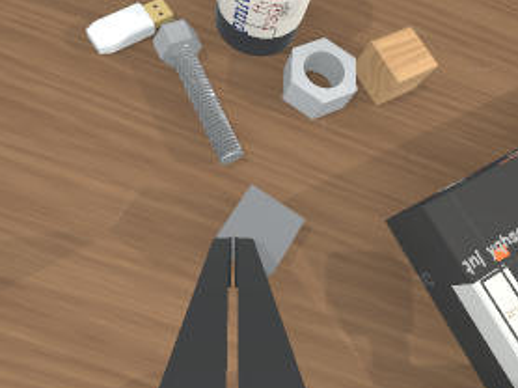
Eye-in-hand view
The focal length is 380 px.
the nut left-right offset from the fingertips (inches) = right 1.8
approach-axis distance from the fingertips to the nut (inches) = 3.5
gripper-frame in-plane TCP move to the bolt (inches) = left 0.9, up 2.2
